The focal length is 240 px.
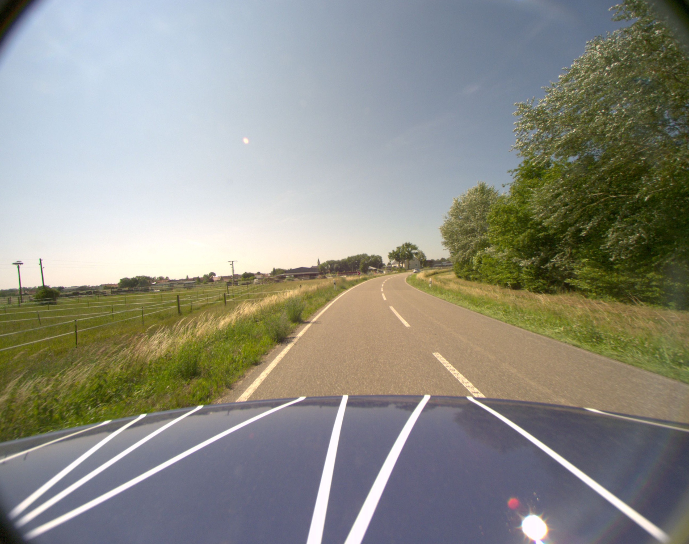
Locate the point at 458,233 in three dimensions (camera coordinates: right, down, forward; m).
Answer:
(16.52, -5.99, 35.43)

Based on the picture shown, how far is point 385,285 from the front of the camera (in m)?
26.0

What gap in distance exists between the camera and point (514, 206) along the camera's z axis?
18.7 m

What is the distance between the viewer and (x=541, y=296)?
17.6 metres

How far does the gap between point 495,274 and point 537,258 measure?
8.22 metres

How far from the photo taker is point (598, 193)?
13.0 m

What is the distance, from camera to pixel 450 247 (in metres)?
37.7

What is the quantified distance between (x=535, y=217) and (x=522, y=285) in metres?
5.81

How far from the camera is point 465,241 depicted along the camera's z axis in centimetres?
3224

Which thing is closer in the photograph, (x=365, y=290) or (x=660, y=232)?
(x=660, y=232)

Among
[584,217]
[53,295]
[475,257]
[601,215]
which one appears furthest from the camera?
[53,295]

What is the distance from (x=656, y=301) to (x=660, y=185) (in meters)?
5.23

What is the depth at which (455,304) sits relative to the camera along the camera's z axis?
11418 millimetres

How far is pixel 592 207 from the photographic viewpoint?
42.7ft

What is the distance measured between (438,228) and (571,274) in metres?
24.0

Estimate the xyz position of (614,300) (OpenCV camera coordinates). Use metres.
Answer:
(14.28, 1.34, 12.84)

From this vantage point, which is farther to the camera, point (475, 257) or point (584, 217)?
point (475, 257)

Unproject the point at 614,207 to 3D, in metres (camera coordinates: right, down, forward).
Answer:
(12.84, -3.22, 11.56)

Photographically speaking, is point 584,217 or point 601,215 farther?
point 584,217

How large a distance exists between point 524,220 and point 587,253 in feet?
23.7

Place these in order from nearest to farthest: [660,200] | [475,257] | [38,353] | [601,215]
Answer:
[660,200] → [38,353] → [601,215] → [475,257]

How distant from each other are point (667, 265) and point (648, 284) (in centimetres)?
166

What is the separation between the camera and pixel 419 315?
29.2 ft
